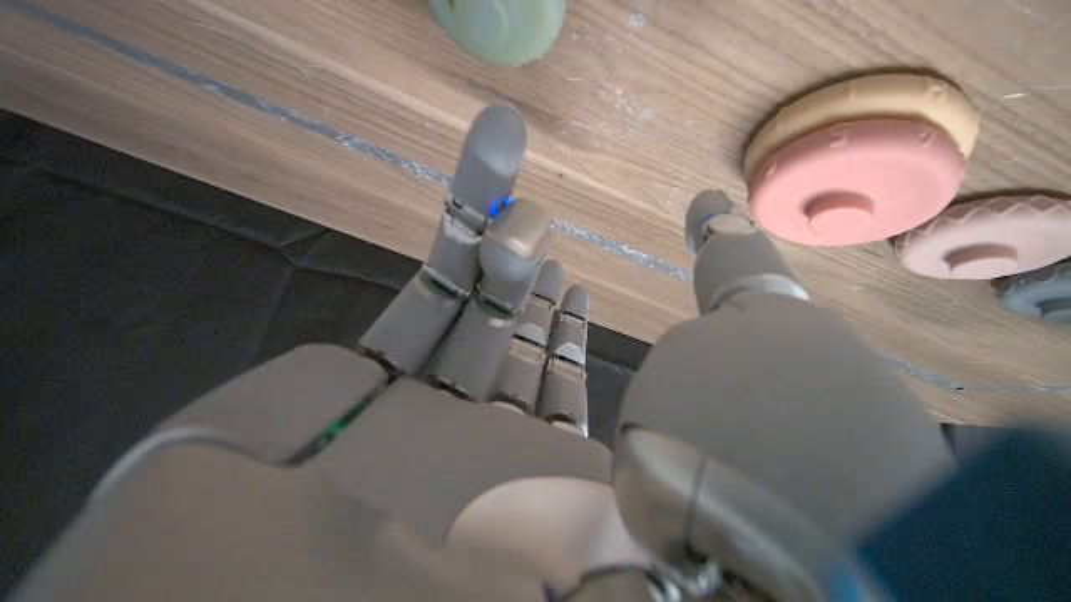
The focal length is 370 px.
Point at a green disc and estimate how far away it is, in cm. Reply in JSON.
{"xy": [499, 25], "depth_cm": 15.6}
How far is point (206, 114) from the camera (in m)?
0.334
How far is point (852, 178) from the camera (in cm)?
17.2
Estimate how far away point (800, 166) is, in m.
0.175
